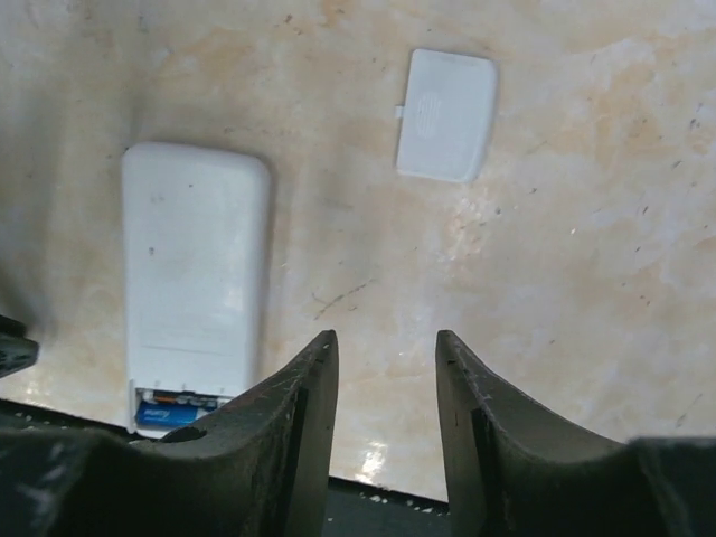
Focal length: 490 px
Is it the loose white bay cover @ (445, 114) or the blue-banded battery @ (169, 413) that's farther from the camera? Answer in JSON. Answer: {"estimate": "blue-banded battery"}
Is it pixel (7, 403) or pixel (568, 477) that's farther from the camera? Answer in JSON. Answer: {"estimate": "pixel (7, 403)"}
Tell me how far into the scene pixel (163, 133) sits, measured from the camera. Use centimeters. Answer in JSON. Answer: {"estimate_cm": 20.0}
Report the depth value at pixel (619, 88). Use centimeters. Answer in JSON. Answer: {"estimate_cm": 19.3}
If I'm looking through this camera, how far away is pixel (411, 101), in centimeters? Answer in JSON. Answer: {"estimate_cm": 19.3}
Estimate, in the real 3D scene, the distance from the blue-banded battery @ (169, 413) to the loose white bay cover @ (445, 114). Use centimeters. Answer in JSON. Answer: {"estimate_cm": 17.8}
